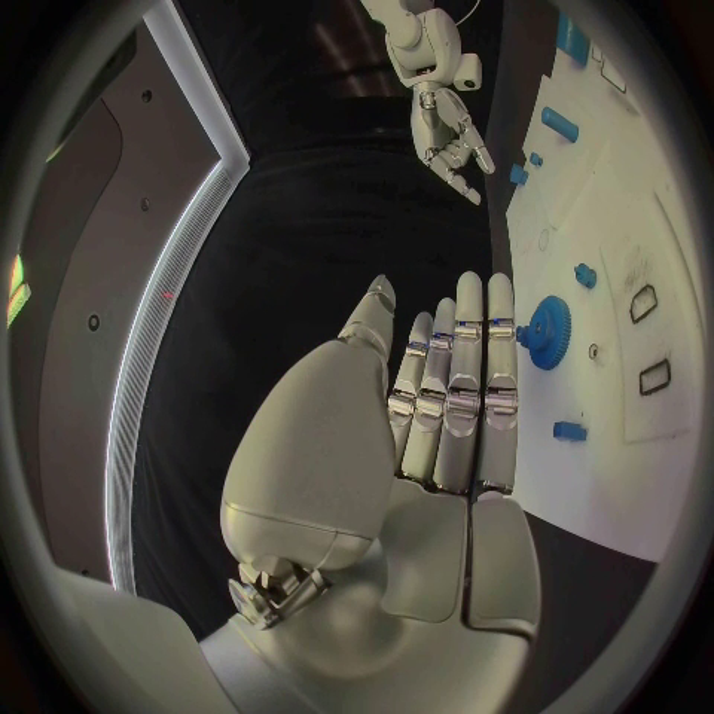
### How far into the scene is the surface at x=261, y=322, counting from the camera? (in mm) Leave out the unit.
679

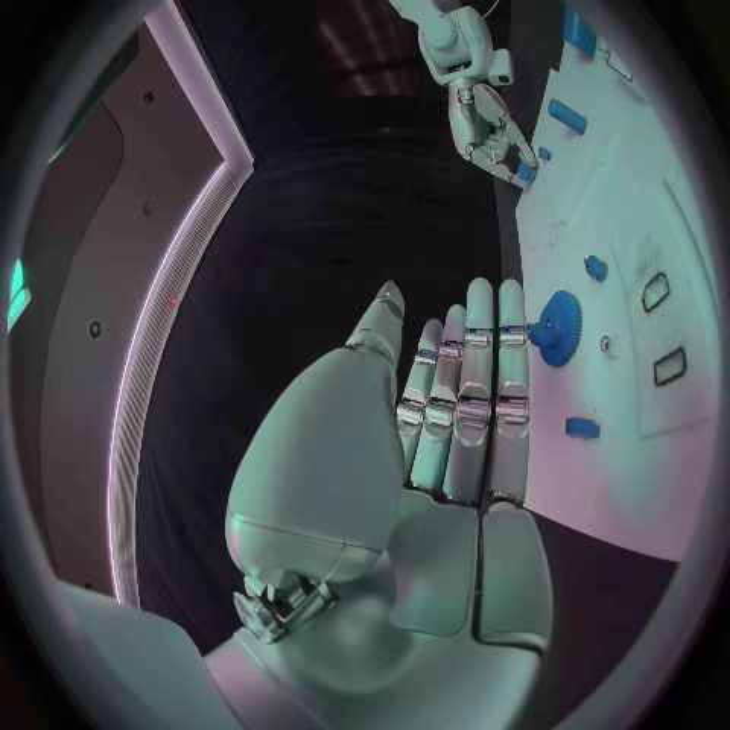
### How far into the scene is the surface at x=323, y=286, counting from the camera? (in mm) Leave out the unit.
665

